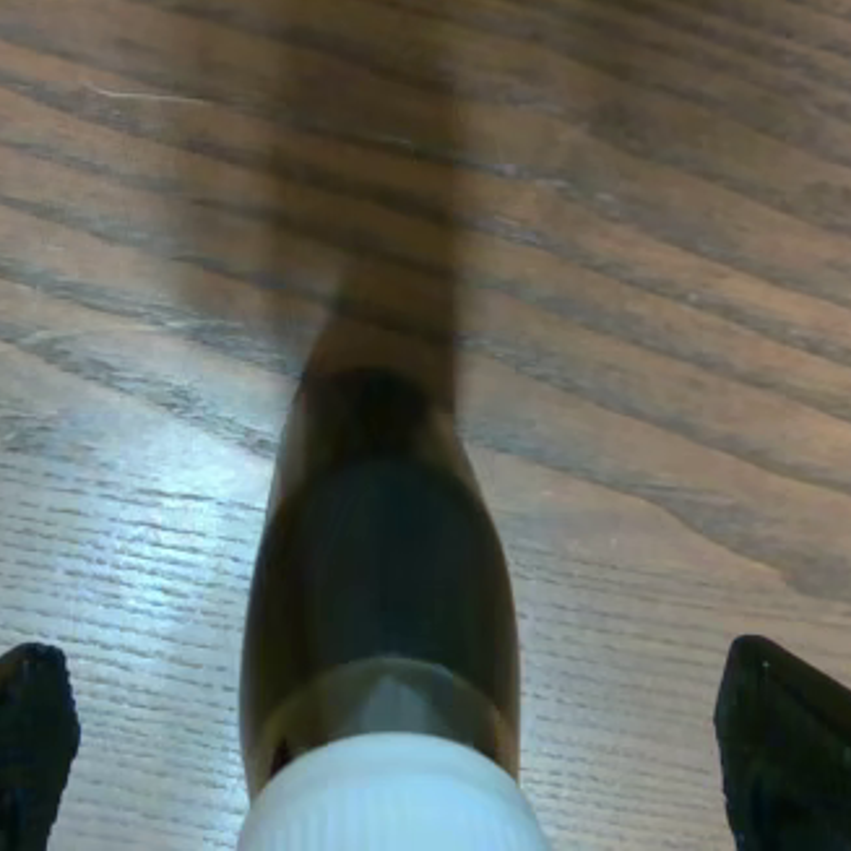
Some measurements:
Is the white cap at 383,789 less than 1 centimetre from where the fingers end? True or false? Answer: False
